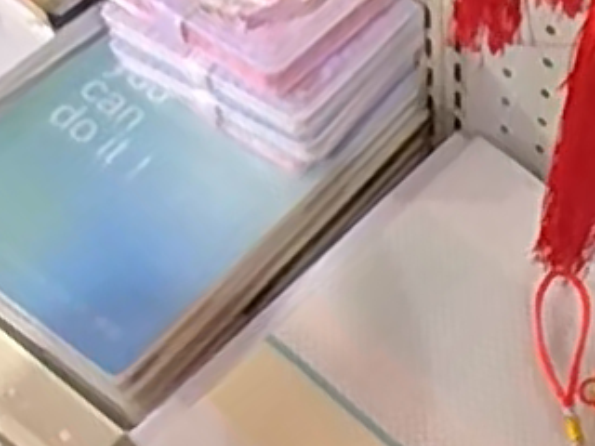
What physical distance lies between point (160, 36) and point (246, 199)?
0.097 metres

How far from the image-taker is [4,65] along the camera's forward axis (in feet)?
2.230

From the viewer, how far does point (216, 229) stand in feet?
2.052

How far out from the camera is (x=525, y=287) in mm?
593

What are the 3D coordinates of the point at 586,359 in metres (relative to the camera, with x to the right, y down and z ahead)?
(0.147, 0.069, 0.563)

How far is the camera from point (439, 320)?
592 mm

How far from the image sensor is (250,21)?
1.926 ft

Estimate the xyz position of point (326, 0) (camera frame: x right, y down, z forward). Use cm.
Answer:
(1.6, -11.4, 59.5)

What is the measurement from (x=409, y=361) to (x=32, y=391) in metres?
0.220

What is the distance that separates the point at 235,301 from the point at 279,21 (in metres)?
0.153

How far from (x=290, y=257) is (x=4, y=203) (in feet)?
0.522

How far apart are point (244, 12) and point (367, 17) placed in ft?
0.213

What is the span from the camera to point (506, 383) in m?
0.570

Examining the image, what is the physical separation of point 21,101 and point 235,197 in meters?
0.148

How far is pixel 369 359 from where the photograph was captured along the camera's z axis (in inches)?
23.12

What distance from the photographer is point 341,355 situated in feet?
1.931

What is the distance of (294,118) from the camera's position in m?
0.590

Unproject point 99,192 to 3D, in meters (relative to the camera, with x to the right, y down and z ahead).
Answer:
(-0.108, -0.016, 0.652)
